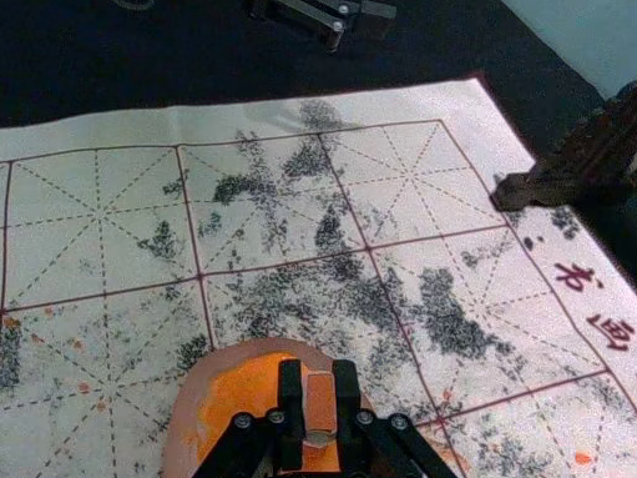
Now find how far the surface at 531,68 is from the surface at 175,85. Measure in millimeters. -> It comes to 302 millimeters.
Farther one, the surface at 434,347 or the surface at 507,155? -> The more distant is the surface at 507,155.
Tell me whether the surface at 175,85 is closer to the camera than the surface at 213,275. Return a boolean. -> False
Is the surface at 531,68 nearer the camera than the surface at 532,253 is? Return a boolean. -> False
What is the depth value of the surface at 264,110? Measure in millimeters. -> About 347 millimeters from the camera.
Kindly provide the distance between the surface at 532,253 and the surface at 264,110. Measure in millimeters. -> It's about 202 millimeters.
